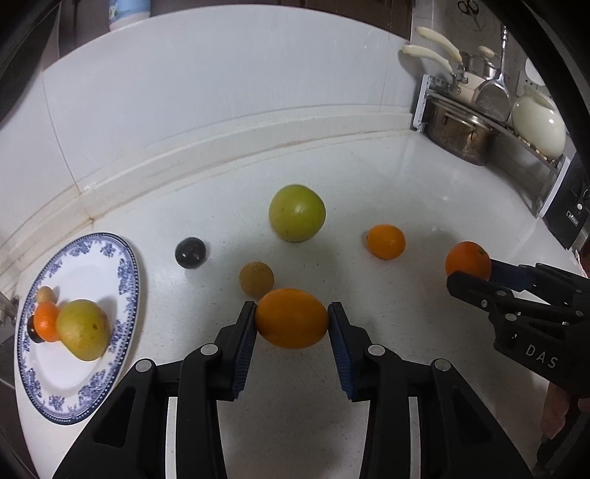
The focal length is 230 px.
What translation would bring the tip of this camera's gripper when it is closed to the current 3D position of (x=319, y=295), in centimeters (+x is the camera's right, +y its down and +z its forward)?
(2.1, 0.1, 4.4)

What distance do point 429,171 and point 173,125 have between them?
0.412m

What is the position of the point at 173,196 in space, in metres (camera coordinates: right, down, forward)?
(-0.157, -0.070, 0.263)

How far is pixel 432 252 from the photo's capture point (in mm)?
204

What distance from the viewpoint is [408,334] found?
0.150 meters

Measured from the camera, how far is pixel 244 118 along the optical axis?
0.972 ft

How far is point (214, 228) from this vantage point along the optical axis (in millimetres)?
223

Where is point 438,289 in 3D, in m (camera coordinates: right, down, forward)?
(0.134, 0.036, 0.175)

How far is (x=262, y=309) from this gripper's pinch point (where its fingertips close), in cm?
2.9

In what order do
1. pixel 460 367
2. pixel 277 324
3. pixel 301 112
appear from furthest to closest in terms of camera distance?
pixel 301 112, pixel 460 367, pixel 277 324

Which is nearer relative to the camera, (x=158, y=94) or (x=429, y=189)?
(x=158, y=94)

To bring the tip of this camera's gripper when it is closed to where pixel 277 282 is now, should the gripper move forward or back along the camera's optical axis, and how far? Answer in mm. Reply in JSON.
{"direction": "forward", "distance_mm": 52}

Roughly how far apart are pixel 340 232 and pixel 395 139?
1.119 ft

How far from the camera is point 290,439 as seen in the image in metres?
0.104

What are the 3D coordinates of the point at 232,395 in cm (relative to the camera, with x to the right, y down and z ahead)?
(-2.0, 4.8, 6.2)

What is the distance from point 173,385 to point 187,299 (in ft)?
0.377

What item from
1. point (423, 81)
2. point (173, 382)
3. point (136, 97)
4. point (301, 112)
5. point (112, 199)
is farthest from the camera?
point (423, 81)

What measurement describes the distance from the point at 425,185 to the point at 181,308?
35.2 centimetres

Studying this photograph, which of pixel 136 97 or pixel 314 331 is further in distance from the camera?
pixel 136 97

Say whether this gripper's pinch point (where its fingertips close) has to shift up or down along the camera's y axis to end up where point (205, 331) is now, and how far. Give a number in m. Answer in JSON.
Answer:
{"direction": "down", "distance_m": 0.025}

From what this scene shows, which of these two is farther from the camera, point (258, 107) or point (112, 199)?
point (258, 107)

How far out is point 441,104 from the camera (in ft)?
1.176

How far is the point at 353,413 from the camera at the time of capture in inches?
4.51

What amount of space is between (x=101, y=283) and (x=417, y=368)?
0.849 feet

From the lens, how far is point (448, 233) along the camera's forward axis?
22.6cm

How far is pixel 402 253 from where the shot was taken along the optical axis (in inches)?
8.02

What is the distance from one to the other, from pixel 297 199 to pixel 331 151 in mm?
213
